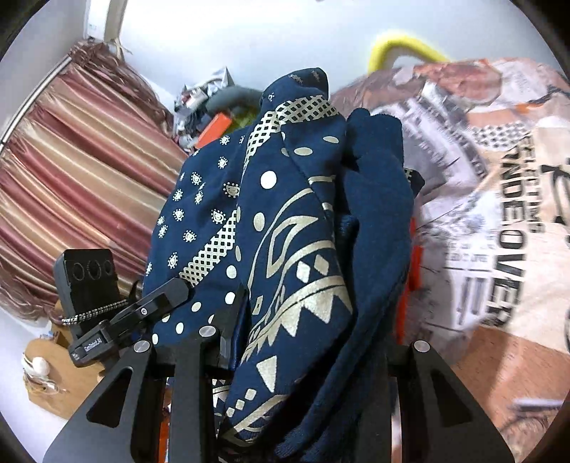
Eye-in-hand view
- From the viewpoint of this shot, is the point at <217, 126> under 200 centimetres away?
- Yep.
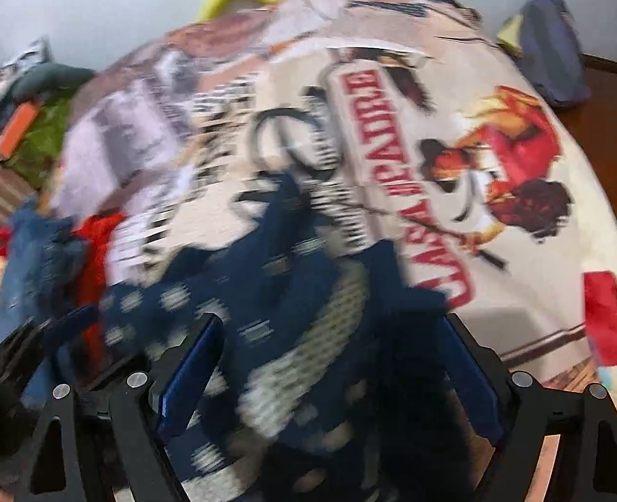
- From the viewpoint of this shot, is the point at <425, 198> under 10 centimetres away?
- Nope.
